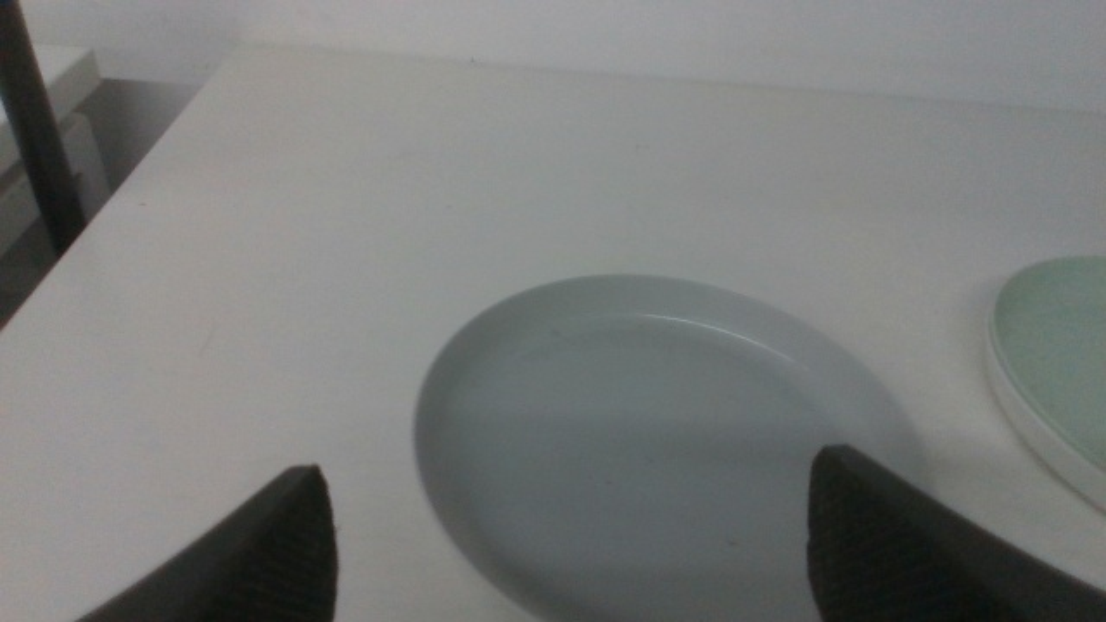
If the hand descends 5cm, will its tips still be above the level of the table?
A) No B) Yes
B) Yes

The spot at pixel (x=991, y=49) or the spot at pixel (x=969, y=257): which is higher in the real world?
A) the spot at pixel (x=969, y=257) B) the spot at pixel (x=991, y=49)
B) the spot at pixel (x=991, y=49)

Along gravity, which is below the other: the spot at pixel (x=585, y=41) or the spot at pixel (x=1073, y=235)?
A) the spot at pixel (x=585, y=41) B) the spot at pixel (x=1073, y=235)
B) the spot at pixel (x=1073, y=235)

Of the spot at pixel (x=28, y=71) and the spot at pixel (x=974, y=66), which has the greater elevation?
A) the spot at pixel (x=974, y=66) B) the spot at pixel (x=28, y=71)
B) the spot at pixel (x=28, y=71)

